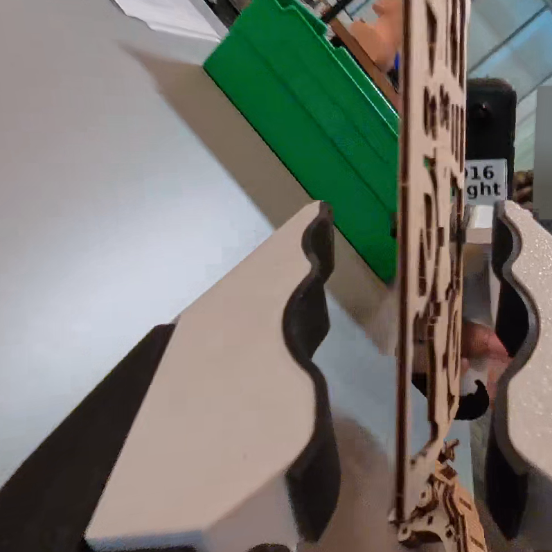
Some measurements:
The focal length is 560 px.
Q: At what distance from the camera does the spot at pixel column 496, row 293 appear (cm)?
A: 21.2 cm.
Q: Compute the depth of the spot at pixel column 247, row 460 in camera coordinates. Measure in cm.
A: 7.5 cm.
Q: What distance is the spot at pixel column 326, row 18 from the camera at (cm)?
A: 139.9 cm.
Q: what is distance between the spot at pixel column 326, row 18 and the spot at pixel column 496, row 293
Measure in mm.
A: 1358 mm.
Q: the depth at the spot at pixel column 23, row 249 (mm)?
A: 225 mm.
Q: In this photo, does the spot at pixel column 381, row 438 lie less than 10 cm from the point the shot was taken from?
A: No.
